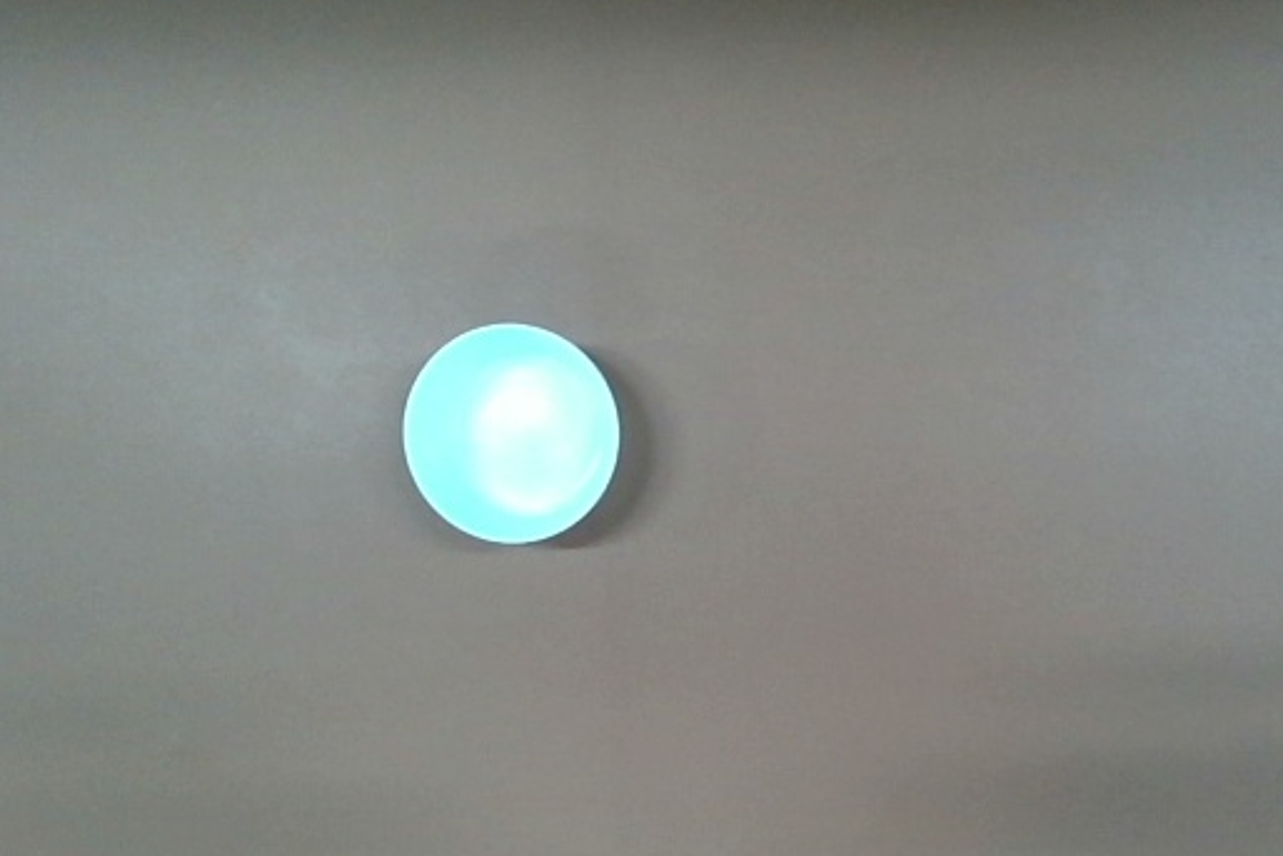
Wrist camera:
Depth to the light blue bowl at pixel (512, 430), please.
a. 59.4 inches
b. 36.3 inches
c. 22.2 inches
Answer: c. 22.2 inches
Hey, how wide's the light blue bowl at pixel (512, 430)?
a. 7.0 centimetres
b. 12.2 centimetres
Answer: b. 12.2 centimetres
